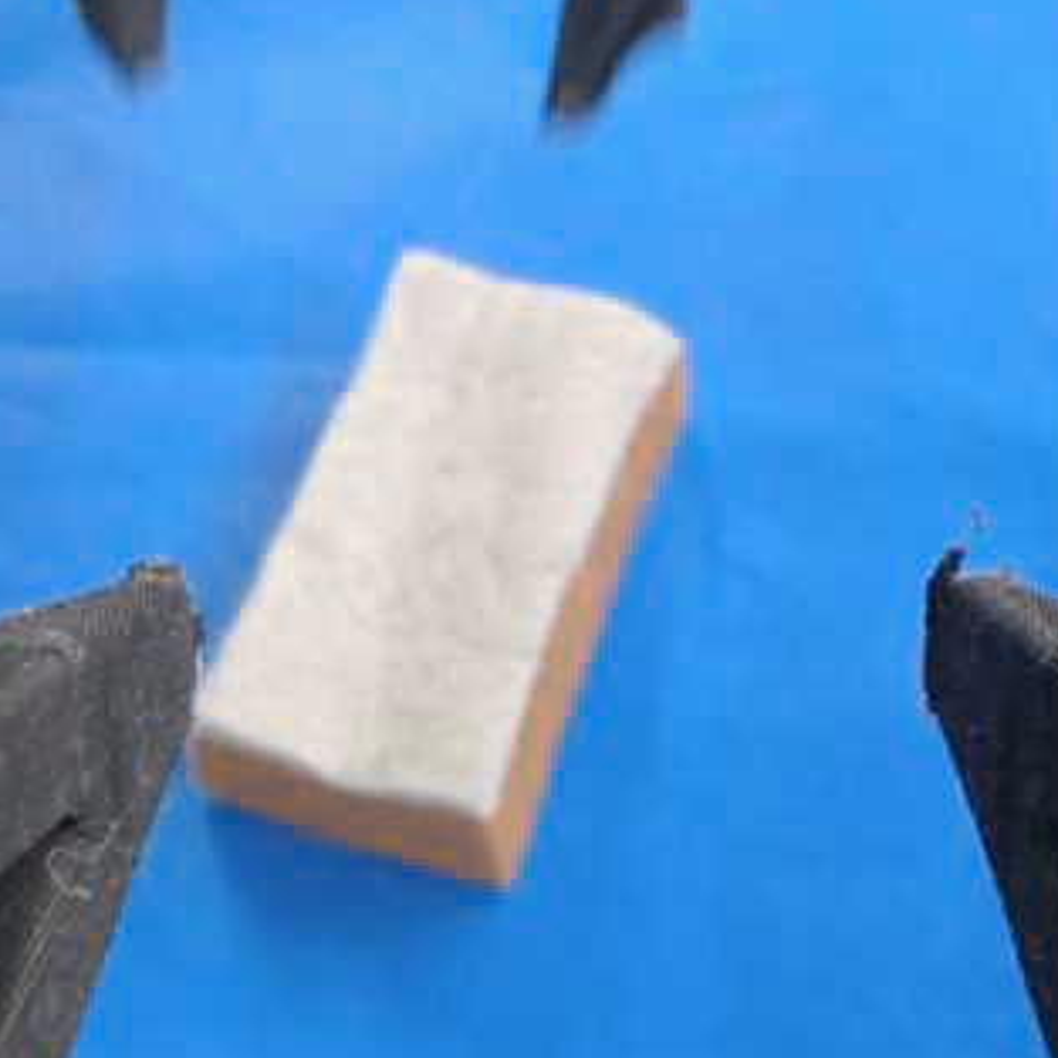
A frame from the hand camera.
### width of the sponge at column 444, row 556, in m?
Something like 0.06 metres.

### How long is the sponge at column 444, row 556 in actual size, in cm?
My estimate is 11 centimetres.

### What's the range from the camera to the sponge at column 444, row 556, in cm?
It's 36 centimetres away.

